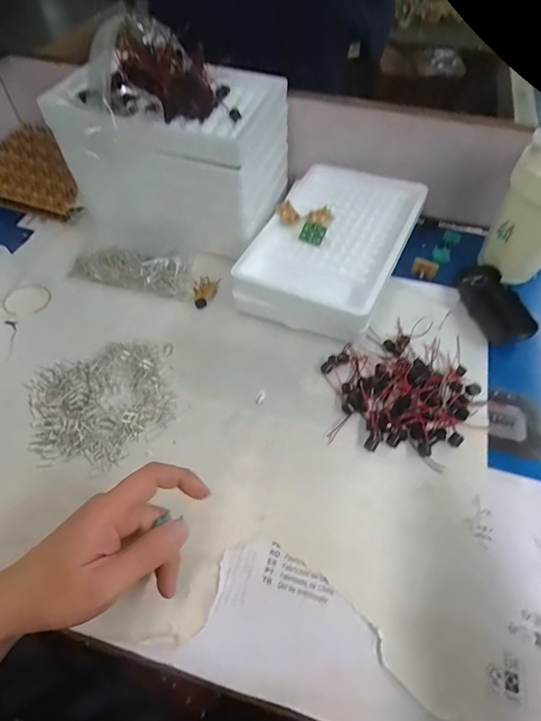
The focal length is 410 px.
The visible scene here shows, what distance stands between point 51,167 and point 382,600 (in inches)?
28.24

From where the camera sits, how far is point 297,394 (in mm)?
431

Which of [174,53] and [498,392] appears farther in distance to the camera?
[174,53]

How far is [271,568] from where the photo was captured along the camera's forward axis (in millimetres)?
339

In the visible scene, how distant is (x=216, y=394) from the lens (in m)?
0.428

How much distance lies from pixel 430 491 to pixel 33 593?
31.7cm

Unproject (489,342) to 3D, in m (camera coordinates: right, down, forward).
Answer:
(0.247, -0.020, 0.464)

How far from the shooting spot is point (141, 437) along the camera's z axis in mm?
399

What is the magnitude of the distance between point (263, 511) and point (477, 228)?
48.3 cm

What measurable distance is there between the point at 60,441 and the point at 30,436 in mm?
29

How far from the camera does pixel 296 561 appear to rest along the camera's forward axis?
34.3 cm

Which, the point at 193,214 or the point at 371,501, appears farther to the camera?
the point at 193,214

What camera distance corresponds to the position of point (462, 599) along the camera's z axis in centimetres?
32.6

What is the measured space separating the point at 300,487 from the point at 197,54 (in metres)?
0.487

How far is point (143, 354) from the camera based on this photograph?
1.460ft

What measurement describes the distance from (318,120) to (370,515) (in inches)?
19.02

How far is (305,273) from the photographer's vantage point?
0.468 meters

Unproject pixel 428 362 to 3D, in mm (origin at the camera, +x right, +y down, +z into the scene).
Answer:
(171, 2, 446)

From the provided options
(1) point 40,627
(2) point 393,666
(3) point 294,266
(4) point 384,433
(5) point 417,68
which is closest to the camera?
(1) point 40,627

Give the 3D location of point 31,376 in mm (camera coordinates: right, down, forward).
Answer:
(-250, 17, 430)

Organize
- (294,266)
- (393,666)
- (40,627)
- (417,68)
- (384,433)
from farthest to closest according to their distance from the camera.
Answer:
(417,68)
(294,266)
(384,433)
(393,666)
(40,627)

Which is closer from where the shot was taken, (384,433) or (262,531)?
(262,531)

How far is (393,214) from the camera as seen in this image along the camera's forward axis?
51.2 centimetres
